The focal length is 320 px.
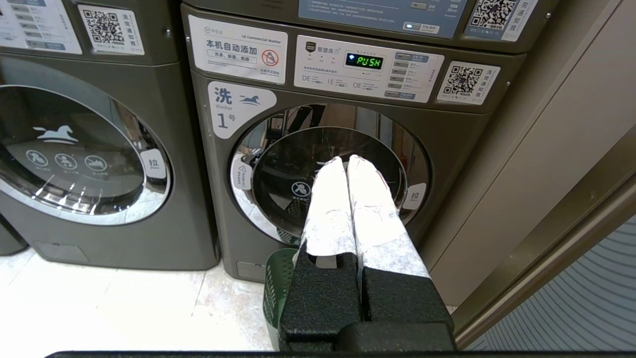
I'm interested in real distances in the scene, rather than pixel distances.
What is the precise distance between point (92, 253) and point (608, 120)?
154.8cm

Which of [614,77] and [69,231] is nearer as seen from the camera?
[614,77]

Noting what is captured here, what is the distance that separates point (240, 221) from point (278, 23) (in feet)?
1.996

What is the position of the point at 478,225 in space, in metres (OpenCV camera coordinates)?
(0.472, 0.135, 0.942)

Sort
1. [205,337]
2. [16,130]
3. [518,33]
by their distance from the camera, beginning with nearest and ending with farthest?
[518,33]
[16,130]
[205,337]

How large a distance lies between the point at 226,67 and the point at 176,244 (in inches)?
28.58

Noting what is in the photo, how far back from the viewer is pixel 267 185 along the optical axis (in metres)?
0.881

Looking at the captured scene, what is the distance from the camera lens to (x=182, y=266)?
1225mm

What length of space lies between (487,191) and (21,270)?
63.66 inches

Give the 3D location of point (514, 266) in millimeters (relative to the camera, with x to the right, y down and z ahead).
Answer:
(361, 160, 588)

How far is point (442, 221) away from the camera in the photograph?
103.3 cm

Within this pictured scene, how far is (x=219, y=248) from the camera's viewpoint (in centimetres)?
124.9

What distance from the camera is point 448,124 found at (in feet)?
2.376

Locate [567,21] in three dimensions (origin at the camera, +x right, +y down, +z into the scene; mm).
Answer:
(457, -290, 583)

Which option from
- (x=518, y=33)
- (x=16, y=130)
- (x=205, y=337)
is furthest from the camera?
(x=205, y=337)

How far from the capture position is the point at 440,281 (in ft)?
3.850

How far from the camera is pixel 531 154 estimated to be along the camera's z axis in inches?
29.34

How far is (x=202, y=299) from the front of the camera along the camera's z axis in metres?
1.189

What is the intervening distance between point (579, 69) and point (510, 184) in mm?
312

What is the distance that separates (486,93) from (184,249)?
105.2 cm

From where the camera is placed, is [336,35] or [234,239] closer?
[336,35]

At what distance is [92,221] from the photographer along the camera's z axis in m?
1.011

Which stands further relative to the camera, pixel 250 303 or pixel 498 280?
pixel 250 303
